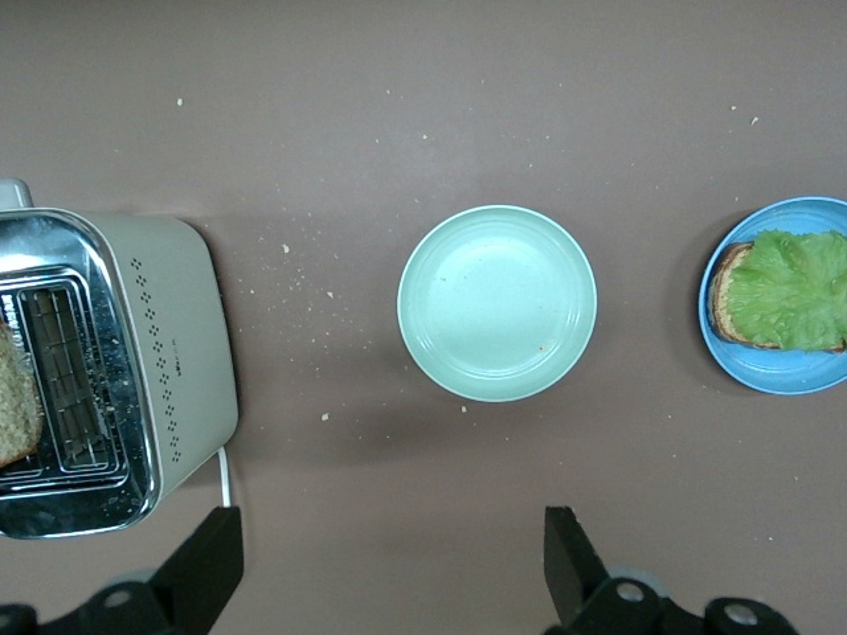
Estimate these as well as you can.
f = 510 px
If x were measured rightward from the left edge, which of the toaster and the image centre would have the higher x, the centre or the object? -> the centre
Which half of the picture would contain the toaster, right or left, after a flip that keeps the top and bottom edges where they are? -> right
